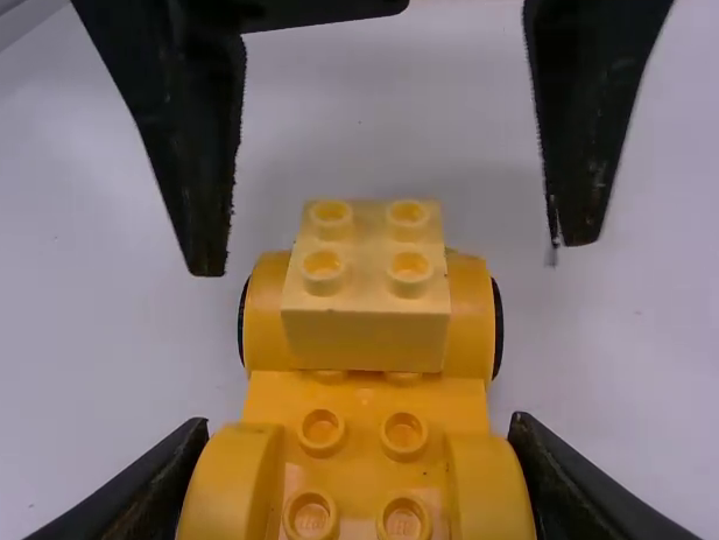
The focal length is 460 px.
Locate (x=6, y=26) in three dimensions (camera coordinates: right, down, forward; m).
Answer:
(-0.241, -0.166, 0.310)

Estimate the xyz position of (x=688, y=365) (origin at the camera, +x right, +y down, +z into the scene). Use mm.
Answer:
(87, 25, 120)

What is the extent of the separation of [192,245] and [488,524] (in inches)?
3.10

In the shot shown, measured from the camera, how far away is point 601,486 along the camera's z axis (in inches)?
2.50

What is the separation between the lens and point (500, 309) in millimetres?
109

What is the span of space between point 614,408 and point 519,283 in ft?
0.14

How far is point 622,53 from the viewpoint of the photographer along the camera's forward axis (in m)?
0.09

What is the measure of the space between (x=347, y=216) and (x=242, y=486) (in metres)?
0.06

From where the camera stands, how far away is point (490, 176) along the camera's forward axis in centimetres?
18.0

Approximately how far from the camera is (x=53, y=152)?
0.21 m

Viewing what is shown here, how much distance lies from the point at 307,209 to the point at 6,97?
0.826 feet

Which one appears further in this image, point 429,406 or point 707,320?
point 707,320

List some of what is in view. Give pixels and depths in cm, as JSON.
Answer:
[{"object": "pale yellow block", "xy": [368, 321], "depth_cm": 8.6}]

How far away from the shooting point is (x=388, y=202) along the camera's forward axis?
106mm

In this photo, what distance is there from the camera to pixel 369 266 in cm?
9.2

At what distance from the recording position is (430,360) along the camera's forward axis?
92 mm

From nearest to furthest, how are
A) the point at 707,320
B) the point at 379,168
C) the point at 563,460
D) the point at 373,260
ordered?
the point at 563,460 → the point at 373,260 → the point at 707,320 → the point at 379,168

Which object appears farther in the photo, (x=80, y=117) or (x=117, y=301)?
(x=80, y=117)
